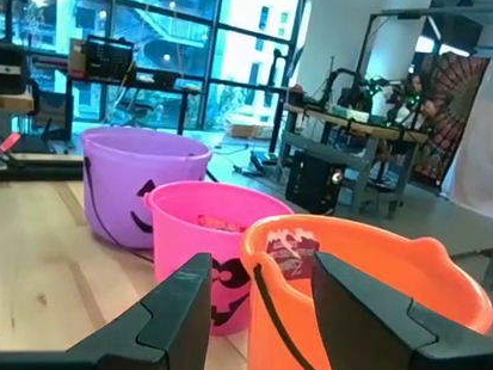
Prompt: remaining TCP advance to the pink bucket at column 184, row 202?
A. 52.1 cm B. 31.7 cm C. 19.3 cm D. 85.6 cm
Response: B

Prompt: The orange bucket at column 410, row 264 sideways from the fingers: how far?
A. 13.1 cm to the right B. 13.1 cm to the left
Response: A

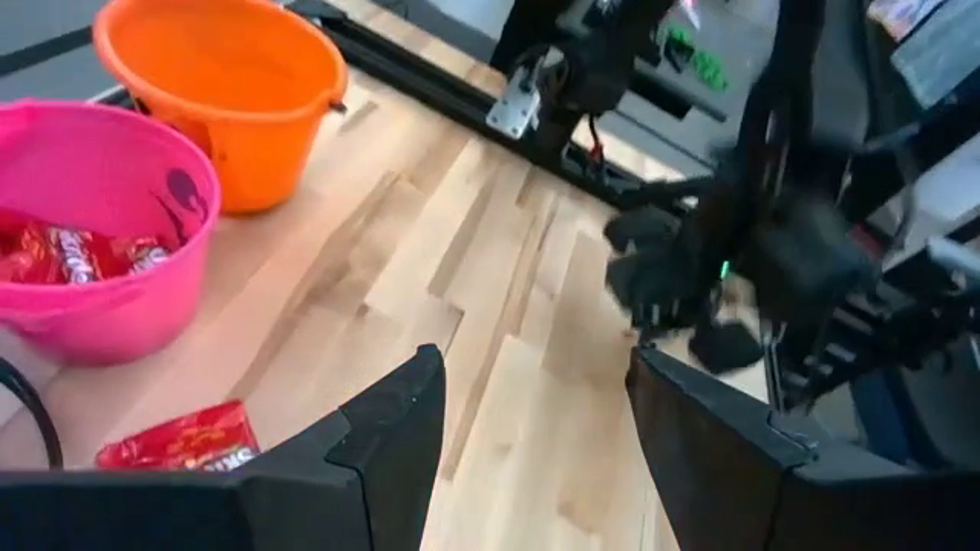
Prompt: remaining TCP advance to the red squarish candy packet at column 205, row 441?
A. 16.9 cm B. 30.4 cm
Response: A

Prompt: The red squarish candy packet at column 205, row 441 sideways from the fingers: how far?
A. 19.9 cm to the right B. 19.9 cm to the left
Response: B

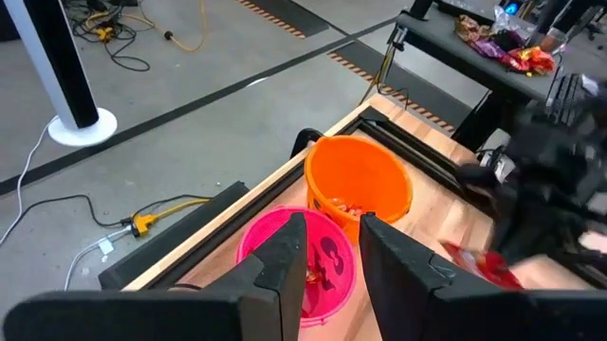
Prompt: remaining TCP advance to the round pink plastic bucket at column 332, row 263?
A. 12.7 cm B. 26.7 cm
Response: B

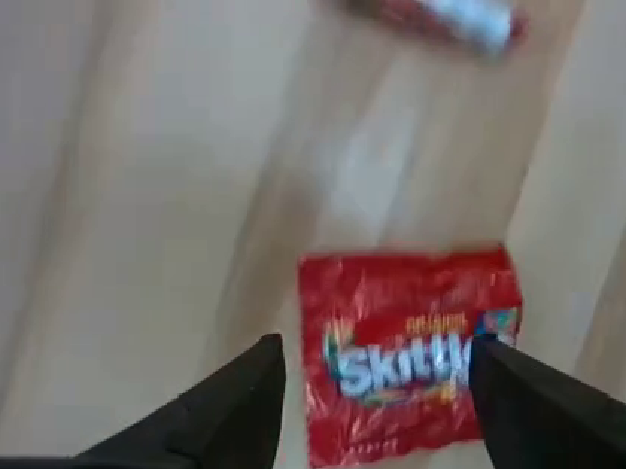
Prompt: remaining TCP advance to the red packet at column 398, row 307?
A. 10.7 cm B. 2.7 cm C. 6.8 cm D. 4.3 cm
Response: D

